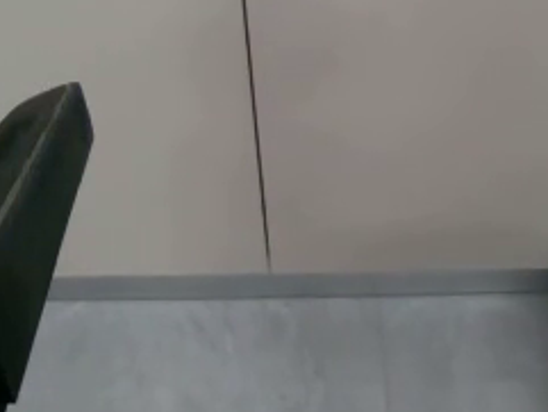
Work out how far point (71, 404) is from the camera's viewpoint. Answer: 0.812 metres
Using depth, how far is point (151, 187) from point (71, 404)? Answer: 0.277 metres
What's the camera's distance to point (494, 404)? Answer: 0.782 metres
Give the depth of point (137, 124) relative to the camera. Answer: 0.629 metres
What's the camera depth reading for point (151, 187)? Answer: 0.683 metres
